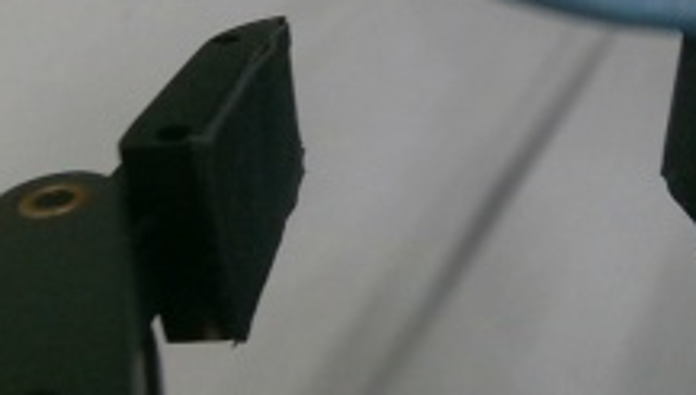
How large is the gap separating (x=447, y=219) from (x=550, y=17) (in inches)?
2.66

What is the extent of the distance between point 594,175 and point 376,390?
0.071 meters

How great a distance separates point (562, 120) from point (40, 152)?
12.5 centimetres

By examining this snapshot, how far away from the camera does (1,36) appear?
19.0 centimetres

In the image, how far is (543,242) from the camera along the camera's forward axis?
0.154 m

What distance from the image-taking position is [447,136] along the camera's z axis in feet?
0.550

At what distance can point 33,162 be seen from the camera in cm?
17.2

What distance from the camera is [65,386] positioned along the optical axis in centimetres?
6.0

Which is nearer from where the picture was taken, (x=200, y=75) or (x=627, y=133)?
(x=200, y=75)

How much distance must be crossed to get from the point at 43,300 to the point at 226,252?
22 millimetres

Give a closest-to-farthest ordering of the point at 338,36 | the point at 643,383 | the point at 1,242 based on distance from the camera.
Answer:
the point at 1,242 < the point at 643,383 < the point at 338,36

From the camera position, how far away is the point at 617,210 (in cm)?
15.6

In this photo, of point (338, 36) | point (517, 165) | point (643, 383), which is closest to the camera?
point (643, 383)

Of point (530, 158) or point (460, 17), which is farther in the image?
point (460, 17)

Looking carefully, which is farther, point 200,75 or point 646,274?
point 646,274

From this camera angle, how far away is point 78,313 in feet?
0.220

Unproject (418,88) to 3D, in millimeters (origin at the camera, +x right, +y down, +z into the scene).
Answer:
(18, -28, 174)

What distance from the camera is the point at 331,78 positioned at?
177 mm

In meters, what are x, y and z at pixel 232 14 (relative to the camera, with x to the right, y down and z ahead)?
(-0.030, -0.049, 0.188)

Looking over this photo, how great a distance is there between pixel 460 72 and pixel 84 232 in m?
0.119

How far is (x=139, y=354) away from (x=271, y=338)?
0.282 feet

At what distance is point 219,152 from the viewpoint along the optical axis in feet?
0.273

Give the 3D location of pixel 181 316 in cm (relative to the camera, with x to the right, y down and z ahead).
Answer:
(-2.0, 1.4, 8.9)
